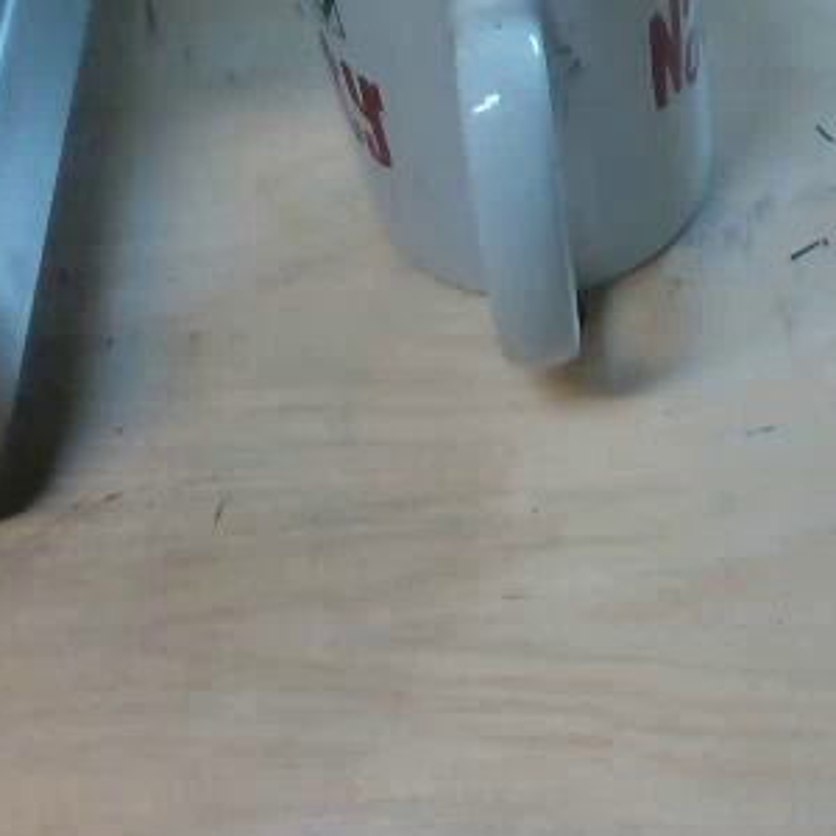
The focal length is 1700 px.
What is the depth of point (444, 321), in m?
0.378
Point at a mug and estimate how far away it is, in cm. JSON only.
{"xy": [514, 82], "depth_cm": 30.5}
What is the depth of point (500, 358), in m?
0.371
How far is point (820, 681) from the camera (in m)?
0.317
